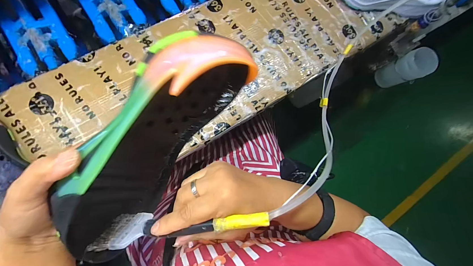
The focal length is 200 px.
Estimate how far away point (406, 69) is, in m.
0.542
